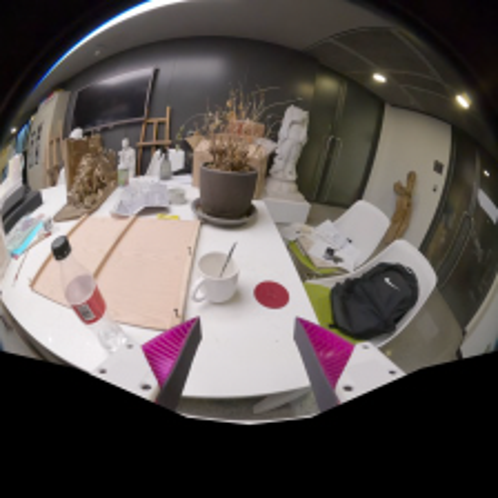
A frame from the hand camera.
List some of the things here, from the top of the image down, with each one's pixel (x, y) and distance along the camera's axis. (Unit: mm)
1. white statue: [292, 136]; 2039 mm
2. wooden easel: [141, 145]; 2077 mm
3. white statue: [127, 156]; 1908 mm
4. cardboard box: [259, 158]; 859 mm
5. plastic bottle: [165, 170]; 1063 mm
6. gray plant pot: [223, 194]; 652 mm
7. wooden sculpture: [399, 225]; 2474 mm
8. white chair: [363, 225]; 1193 mm
9. wooden board: [141, 267]; 465 mm
10. white mug: [218, 283]; 378 mm
11. red round coaster: [270, 294]; 475 mm
12. black backpack: [370, 305]; 703 mm

